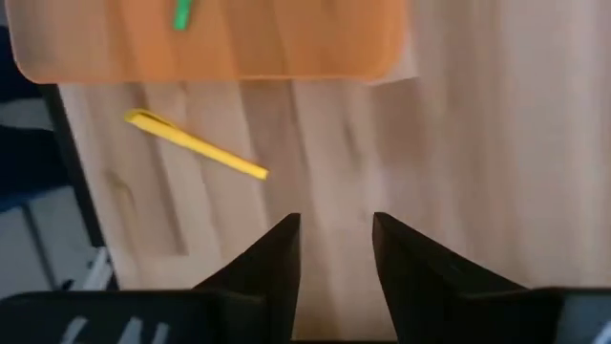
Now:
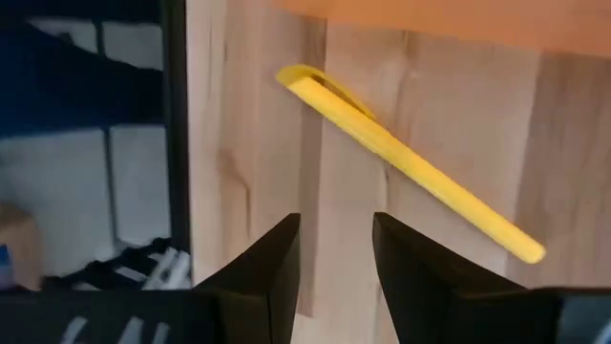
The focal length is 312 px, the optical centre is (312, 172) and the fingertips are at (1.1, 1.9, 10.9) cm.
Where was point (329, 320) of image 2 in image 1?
[196, 255]
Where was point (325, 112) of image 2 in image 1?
[153, 131]
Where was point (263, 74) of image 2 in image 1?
[116, 118]
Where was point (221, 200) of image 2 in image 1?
[115, 203]
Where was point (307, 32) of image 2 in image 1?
[133, 90]
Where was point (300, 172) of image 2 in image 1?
[153, 169]
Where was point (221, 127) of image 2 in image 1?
[101, 156]
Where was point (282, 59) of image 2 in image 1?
[124, 107]
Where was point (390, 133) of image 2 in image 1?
[188, 134]
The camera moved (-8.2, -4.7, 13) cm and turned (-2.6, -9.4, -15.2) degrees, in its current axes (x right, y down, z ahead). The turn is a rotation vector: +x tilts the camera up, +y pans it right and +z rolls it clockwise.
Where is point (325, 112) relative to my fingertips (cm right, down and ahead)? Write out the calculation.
Same point in image 1: (153, 131)
Lens distortion: small
Without the rotation = (153, 131) rotated by (2.6, 9.4, 15.2) degrees = (228, 88)
Disparity in x = 228 - 325 = -97 px
Pixels from centre = 228 - 312 = -84 px
Depth = (focal length * move right - pixels from centre * move ahead) / disparity = (312 * (-8.2) - (-84) * 13) / (-97) = (-2558.4 - (-1092)) / (-97) = -1466.4 / (-97) = 15.1 cm
Right of the camera = (x - centre x) * depth / focal length = (325 - 312) * 15.1 / 312 = 0.6 cm
Down from the camera = (y - centre y) * depth / focal length = (112 - 172) * 15.1 / 312 = -2.9 cm
From the fingertips = (right, down, depth) - fingertips = (0.6, -2.9, 15.1) - (1.1, 1.9, 10.9) = (-0.5, -4.8, 4.2) cm
Would closing now pinch that exact spot? no
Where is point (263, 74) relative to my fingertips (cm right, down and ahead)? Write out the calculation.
Same point in image 1: (116, 118)
Lens distortion: small
Without the rotation = (116, 118) rotated by (2.6, 9.4, 15.2) degrees = (200, 68)
Disparity in x = 200 - 263 = -63 px
Pixels from centre = 200 - 312 = -112 px
Depth = (focal length * move right - pixels from centre * move ahead) / disparity = (312 * (-8.2) - (-112) * 13) / (-63) = (-2558.4 - (-1456)) / (-63) = -1102.4 / (-63) = 17.5 cm
Right of the camera = (x - centre x) * depth / focal length = (263 - 312) * 17.5 / 312 = -2.7 cm
Down from the camera = (y - centre y) * depth / focal length = (74 - 172) * 17.5 / 312 = -5.5 cm
From the fingertips = (right, down, depth) - fingertips = (-2.7, -5.5, 17.5) - (1.1, 1.9, 10.9) = (-3.8, -7.4, 6.6) cm
Would closing now pinch that exact spot? no
